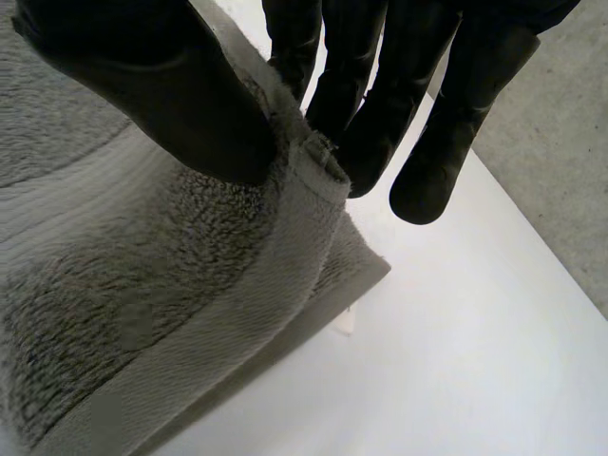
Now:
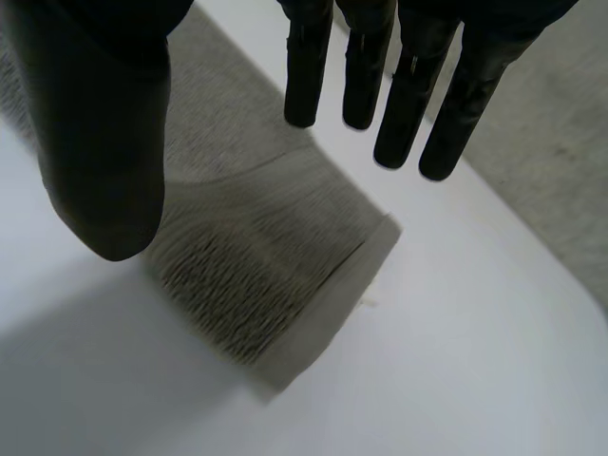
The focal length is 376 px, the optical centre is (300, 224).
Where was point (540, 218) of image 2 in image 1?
[580, 258]
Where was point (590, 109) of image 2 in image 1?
out of view
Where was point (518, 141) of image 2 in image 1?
[562, 173]
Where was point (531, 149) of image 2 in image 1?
[577, 184]
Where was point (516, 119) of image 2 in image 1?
[562, 149]
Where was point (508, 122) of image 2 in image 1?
[554, 152]
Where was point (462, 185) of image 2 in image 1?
[491, 215]
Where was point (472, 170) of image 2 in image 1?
[508, 199]
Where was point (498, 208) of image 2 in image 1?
[531, 243]
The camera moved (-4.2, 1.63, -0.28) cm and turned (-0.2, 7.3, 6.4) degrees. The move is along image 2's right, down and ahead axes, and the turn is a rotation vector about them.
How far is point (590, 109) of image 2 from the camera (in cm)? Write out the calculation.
Same point in image 1: out of view, so can't triangulate
Depth by eye ≈ 51.0 cm
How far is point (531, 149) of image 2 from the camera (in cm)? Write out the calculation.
Same point in image 1: (577, 184)
Lens distortion: small
Without the rotation = (577, 184) rotated by (0.2, -7.3, -6.4) degrees = (504, 160)
Disparity in x = 504 - 531 = -27 px
Pixels from centre = 504 - 300 = 204 px
Depth = (focal length · move right - pixels from centre · move ahead) / disparity = (376 · (-4.2) - 204 · (-0.28)) / (-27) = (-1579.2 - (-57.12)) / (-27) = -1522.08 / (-27) = 56.4 cm
